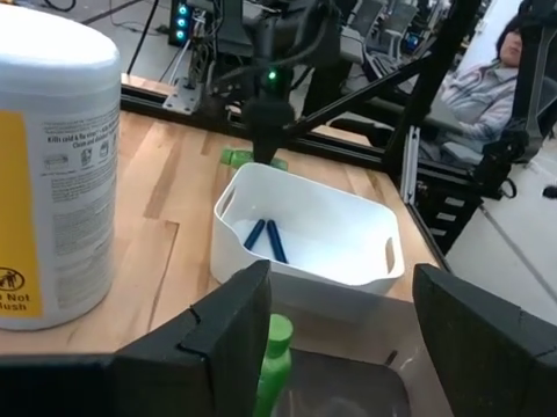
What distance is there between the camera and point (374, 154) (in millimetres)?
781

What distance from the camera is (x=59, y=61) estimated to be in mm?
211

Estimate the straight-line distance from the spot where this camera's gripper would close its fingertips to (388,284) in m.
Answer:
0.26

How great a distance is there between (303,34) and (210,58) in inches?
9.19

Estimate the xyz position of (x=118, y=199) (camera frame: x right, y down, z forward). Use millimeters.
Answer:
(-190, -10, 465)

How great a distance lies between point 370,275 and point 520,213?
321.2 centimetres

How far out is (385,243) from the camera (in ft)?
1.43

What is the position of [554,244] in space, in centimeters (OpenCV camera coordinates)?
(211.3, 28.0, 269.1)

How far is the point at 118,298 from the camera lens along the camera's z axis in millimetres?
351

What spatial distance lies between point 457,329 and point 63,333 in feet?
1.06

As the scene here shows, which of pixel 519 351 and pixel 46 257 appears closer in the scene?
pixel 519 351

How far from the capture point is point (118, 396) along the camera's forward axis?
0.04 metres

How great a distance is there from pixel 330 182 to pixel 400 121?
0.636ft

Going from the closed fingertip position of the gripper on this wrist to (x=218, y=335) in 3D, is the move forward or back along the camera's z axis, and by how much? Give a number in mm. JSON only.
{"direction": "back", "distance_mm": 43}

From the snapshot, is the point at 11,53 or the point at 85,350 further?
the point at 85,350

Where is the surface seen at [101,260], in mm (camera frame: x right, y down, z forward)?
(-142, 42, 315)

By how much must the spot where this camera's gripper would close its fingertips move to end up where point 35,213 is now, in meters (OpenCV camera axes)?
(-0.172, -0.017, 0.141)

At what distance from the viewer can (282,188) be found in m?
0.47

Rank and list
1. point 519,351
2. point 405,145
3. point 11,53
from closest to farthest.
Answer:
point 519,351 → point 11,53 → point 405,145

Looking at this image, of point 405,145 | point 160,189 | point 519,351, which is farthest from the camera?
point 405,145

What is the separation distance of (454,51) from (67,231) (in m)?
0.63

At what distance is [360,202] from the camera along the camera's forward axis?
45.9cm

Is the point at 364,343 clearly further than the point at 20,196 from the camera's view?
Yes

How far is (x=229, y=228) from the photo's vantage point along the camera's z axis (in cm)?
35.0

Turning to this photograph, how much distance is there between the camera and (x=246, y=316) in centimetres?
7.9

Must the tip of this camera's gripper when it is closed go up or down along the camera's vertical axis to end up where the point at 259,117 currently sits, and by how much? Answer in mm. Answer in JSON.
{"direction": "up", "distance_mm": 129}

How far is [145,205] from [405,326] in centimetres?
32.8
